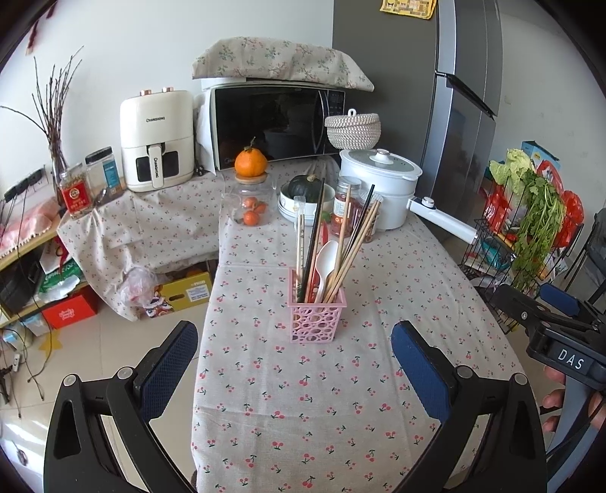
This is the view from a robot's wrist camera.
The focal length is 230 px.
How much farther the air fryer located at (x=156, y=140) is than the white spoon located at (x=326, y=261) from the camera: 16.1 centimetres.
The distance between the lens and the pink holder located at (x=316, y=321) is 32.2 centimetres.
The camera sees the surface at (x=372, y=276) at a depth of 48.8 centimetres.
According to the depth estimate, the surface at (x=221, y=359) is 32.3 centimetres from the camera.
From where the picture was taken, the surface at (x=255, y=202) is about 64.6 centimetres away.
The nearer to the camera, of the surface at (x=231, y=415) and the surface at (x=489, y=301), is the surface at (x=231, y=415).
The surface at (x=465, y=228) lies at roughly 47.3 centimetres from the camera.
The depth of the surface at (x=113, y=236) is 52.3 centimetres.
